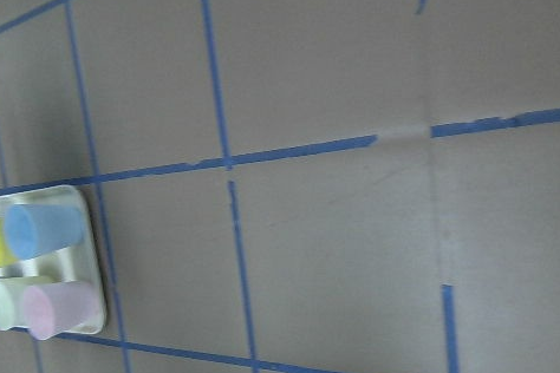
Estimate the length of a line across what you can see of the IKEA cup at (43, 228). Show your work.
True span ≈ 6.7 cm
Edges: (43, 204), (43, 254)
Apparent span = 254 - 204 = 50 px
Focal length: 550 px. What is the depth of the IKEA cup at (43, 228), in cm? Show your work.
Distance from the camera = focal length · true span / apparent span = 550 · 6.7 / 50 = 73.7 cm
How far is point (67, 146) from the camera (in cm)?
77.4
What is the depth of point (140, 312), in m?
0.750
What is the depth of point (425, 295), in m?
0.507
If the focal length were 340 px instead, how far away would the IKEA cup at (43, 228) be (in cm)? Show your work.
Distance from the camera = focal length · true span / apparent span = 340 · 6.7 / 50 = 45.6 cm
